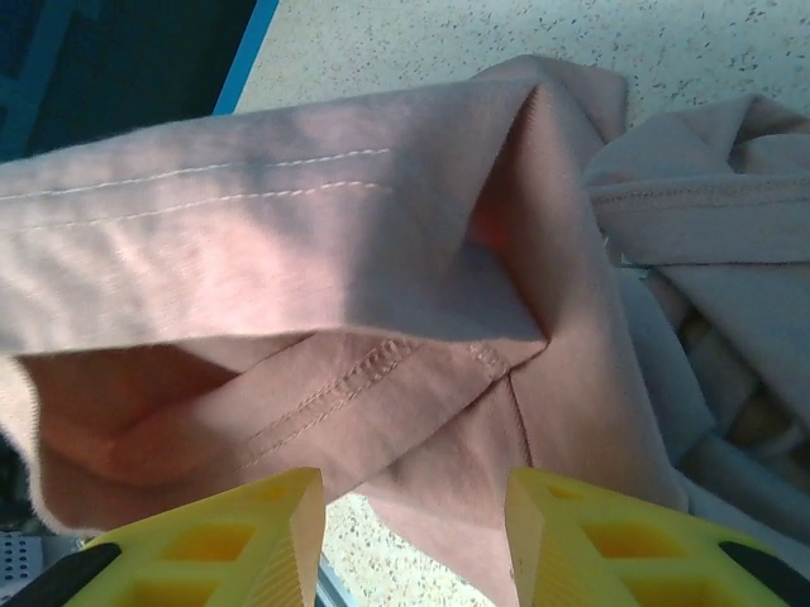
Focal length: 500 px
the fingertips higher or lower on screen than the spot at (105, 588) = higher
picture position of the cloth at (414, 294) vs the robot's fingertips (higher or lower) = higher
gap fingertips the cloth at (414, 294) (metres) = 0.042
